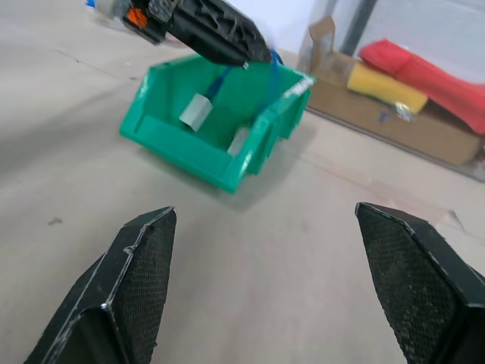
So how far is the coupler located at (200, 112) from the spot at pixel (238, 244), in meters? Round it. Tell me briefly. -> Straight-line distance, the coupler located at (200, 112) to the spot at pixel (238, 244): 0.14 meters.
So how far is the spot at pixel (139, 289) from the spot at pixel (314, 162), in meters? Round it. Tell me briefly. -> Straight-line distance, the spot at pixel (139, 289) to the spot at pixel (314, 162): 0.30 meters.
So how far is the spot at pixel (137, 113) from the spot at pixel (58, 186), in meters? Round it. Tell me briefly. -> Straight-line distance, the spot at pixel (137, 113) to the spot at pixel (58, 186): 0.08 meters.
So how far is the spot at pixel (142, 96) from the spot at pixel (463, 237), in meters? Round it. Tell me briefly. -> Straight-line distance, the spot at pixel (142, 96) to the spot at pixel (463, 237): 0.33 meters.
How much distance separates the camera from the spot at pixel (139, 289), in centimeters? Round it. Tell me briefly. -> Looking through the camera, the spot at pixel (139, 289) is about 7 centimeters away.
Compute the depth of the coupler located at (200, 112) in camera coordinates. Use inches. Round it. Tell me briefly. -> The camera sees the coupler located at (200, 112) at a depth of 12 inches.
